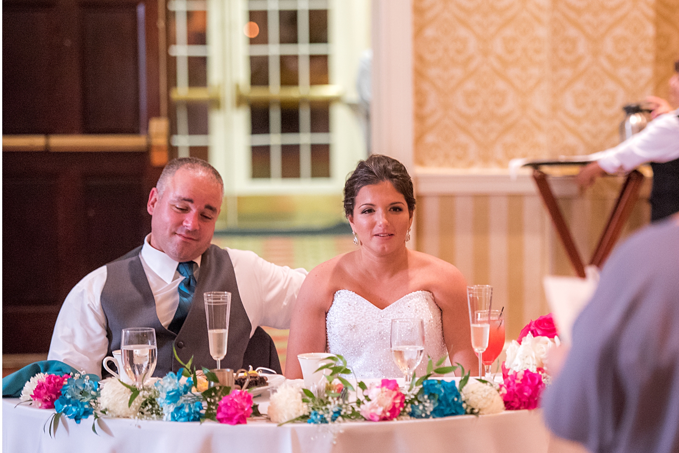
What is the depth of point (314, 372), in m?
3.897
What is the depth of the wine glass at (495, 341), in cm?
405.1
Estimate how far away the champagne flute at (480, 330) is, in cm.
400.3
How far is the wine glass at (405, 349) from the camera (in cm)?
388.6
